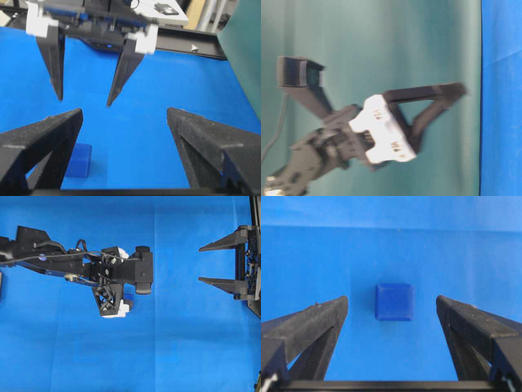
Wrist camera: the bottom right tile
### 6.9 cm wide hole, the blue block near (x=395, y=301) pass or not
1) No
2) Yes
2

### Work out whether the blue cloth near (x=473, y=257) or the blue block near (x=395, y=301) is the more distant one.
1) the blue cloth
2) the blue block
1

